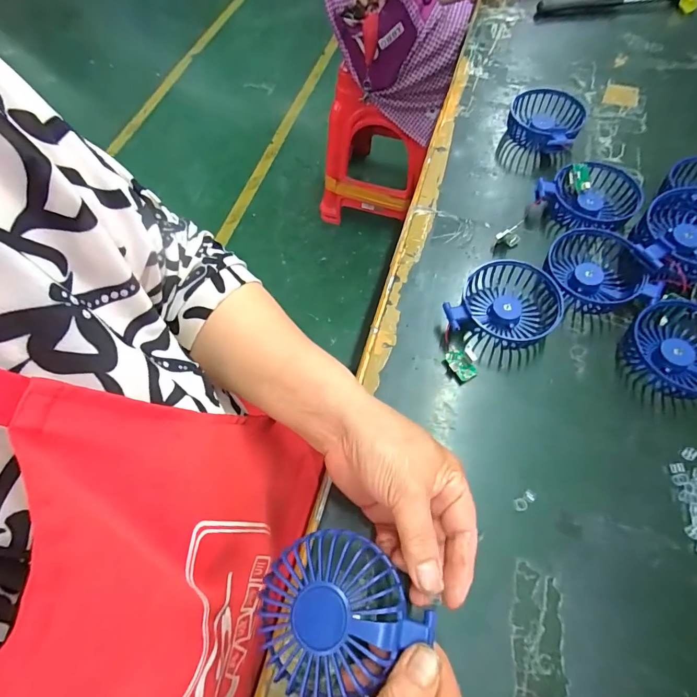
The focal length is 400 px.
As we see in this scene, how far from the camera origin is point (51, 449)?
17.4cm

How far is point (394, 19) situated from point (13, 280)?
0.924 metres

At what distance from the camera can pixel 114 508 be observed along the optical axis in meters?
0.194

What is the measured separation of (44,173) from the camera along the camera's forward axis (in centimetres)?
18.0

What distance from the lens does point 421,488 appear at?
9.62 inches

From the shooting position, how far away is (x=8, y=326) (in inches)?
6.63

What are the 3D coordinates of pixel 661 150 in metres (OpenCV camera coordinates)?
(0.375, -0.237, 0.484)

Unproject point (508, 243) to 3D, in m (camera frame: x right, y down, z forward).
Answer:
(0.173, -0.113, 0.437)

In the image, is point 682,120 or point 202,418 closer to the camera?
point 202,418

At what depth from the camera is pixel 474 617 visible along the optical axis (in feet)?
0.958

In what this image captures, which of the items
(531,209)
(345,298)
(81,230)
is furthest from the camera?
(345,298)

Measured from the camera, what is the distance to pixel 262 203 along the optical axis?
140.0 cm

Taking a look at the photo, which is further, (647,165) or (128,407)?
(647,165)

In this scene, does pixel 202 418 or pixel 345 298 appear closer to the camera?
pixel 202 418

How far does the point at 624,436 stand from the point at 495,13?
670mm

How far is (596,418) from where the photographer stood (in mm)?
350

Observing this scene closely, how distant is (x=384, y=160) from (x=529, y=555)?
4.920 feet

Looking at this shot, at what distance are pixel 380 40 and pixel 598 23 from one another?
1.337 feet

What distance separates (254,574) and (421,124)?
104.9 cm

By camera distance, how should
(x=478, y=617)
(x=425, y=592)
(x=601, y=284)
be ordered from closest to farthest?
1. (x=425, y=592)
2. (x=478, y=617)
3. (x=601, y=284)

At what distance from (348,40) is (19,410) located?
0.960 metres

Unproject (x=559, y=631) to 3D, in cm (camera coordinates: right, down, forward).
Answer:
(14.8, 19.9, 28.4)

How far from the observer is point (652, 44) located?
1.885ft
